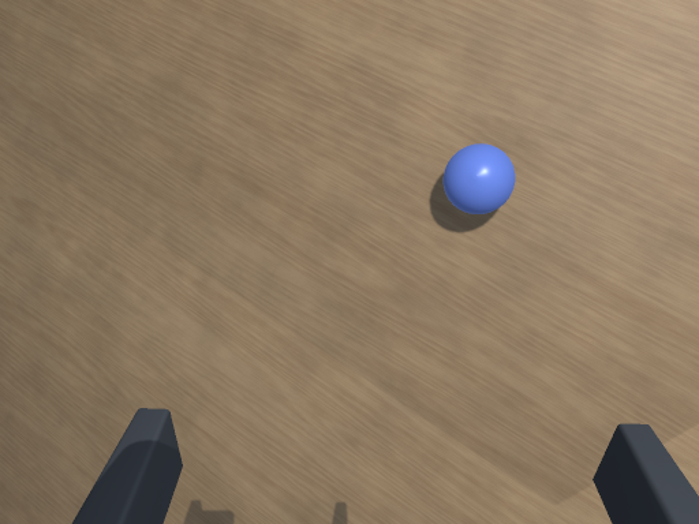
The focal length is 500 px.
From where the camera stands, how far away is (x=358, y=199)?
475 millimetres

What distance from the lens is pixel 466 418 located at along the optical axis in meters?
0.46

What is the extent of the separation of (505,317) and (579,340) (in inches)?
2.41

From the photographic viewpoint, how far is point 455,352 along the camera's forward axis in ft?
1.50

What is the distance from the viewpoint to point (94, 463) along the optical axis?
2.027ft

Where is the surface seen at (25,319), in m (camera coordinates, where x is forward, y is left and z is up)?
(0.638, 0.410, -0.073)

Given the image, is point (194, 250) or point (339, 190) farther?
point (194, 250)

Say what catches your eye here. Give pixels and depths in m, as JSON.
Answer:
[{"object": "ball", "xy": [479, 179], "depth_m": 0.382}]

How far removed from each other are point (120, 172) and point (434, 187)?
355 millimetres

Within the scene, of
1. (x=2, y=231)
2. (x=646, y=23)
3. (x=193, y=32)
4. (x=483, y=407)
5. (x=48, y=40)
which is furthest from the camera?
(x=2, y=231)

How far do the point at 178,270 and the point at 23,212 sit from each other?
0.24 metres

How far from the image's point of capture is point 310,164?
489mm

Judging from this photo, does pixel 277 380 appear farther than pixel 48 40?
No

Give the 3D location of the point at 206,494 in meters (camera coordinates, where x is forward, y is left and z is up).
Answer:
(0.564, 0.160, -0.261)

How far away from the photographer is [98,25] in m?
0.56

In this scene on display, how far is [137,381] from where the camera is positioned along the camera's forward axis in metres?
0.58

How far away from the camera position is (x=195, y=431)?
56.2cm

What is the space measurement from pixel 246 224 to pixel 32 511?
0.50m
